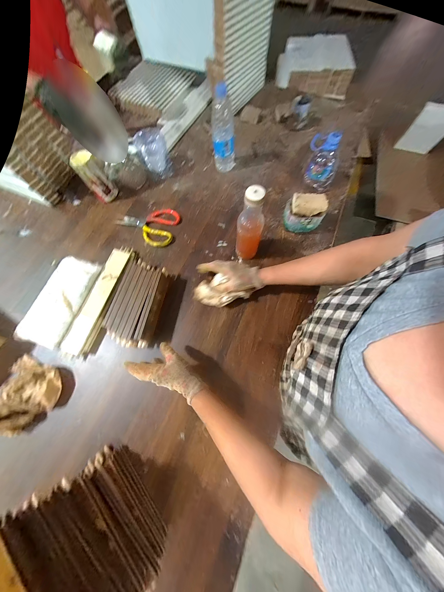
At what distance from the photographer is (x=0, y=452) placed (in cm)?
47.8

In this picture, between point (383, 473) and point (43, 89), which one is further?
point (43, 89)

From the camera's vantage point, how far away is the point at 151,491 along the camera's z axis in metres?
0.382

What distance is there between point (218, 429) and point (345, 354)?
0.802ft

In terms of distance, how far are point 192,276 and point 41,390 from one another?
0.432 meters

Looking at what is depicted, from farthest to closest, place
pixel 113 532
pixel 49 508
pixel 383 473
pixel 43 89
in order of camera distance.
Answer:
pixel 43 89, pixel 113 532, pixel 49 508, pixel 383 473

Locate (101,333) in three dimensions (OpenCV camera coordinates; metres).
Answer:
(-0.310, 0.096, 0.484)

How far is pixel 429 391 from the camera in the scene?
144 mm

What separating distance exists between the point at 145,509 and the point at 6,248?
0.785 m

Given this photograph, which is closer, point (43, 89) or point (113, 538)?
point (113, 538)

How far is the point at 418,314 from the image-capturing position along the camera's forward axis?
0.169 m

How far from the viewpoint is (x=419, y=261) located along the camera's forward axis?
0.197 m

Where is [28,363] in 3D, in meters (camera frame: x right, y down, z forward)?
(-0.465, 0.162, 0.451)

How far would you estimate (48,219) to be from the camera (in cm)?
61.1

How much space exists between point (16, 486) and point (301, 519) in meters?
0.669

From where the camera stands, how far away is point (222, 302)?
47.8 centimetres

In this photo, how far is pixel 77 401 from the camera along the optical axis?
450mm

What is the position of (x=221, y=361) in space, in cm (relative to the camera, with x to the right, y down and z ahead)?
(-0.1, 16.1, 46.2)

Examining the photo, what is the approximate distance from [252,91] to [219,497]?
1333 millimetres

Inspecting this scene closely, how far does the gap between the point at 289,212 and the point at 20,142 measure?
0.761 metres

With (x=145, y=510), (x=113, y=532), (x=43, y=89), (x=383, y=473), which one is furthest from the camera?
(x=43, y=89)

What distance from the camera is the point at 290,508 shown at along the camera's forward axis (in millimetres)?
227

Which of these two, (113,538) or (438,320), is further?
(113,538)
